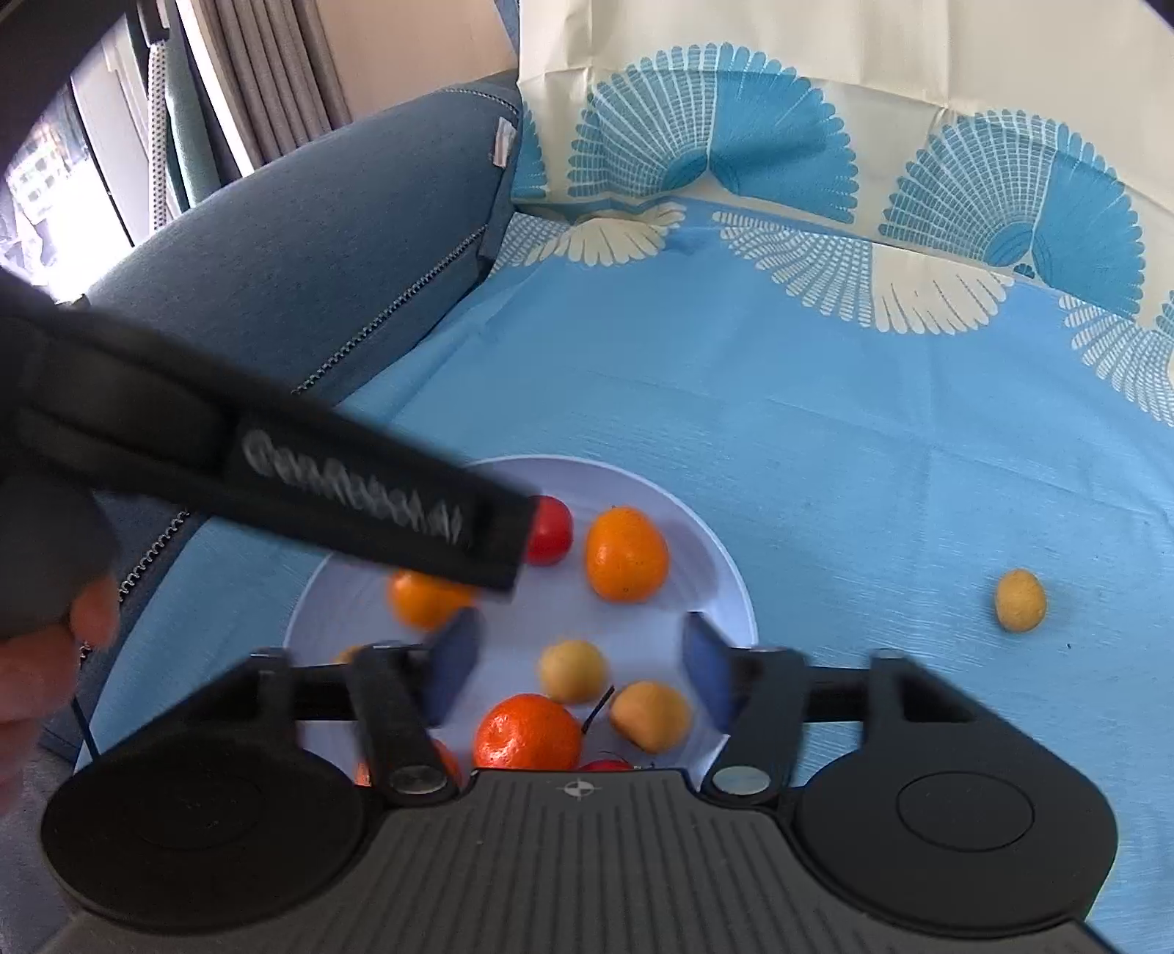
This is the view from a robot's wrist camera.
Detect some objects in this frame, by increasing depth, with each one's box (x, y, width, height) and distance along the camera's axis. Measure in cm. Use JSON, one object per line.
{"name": "orange fruit", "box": [473, 693, 109, 78], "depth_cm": 17.1}
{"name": "brown round fruit", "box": [609, 681, 83, 73], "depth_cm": 18.1}
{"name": "brown round fruit", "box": [995, 569, 52, 64], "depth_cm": 18.1}
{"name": "brown round fruit", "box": [537, 639, 71, 66], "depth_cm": 19.4}
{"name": "orange fruit", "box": [585, 506, 86, 96], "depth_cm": 21.8}
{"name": "light purple plate", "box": [285, 456, 472, 328], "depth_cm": 23.3}
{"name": "red cherry", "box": [526, 495, 47, 71], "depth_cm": 23.9}
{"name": "blue sofa", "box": [0, 73, 520, 881], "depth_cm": 31.4}

